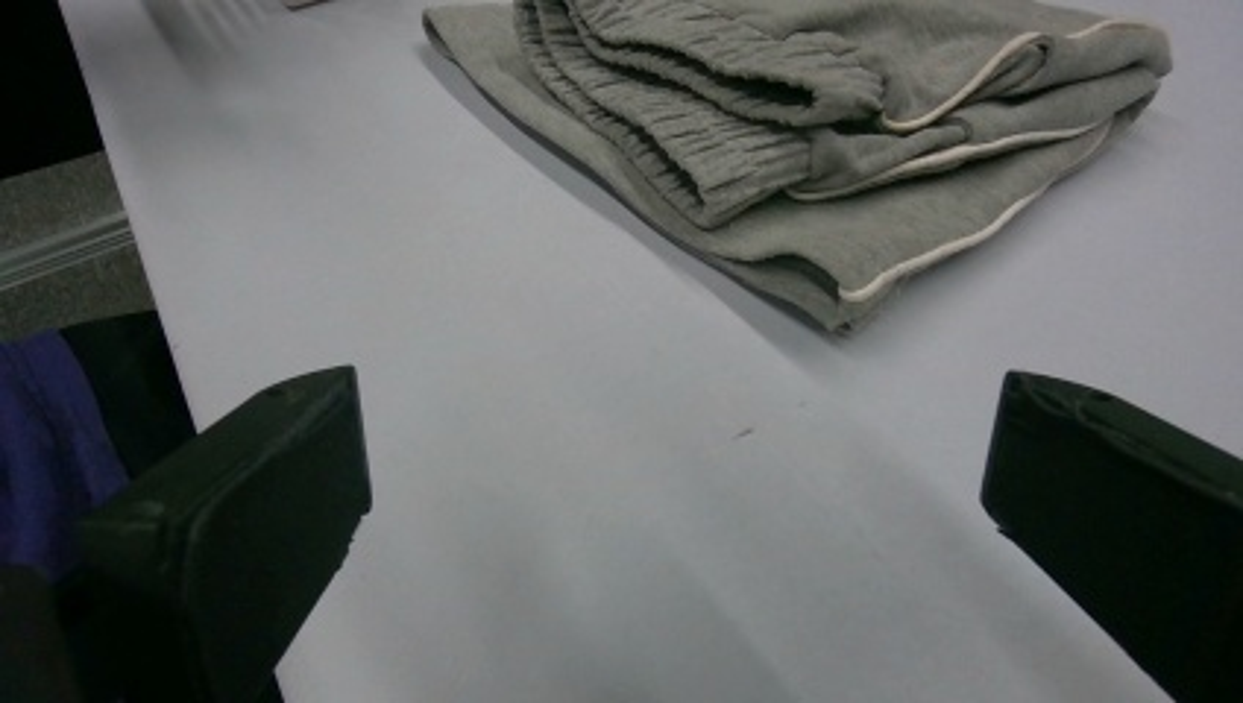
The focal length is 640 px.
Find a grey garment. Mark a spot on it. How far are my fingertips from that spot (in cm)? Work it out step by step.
Where the fingertips would meet: at (670, 387), depth ≈ 11.2 cm
Grey garment: at (813, 98), depth ≈ 19.2 cm
Forward = object depth − fingertip depth = 19.2 − 11.2 = 8.0 cm
Right of the fingertips ≈ 5.0 cm
Down from the fingertips ≈ -8.3 cm
Distance = √(forward² + right² + down²) = √(8.0² + 5.0² + (-8.3)²) = 12.6 cm
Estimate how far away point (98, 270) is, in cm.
106.8
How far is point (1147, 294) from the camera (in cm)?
19.3
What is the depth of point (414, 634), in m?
0.14
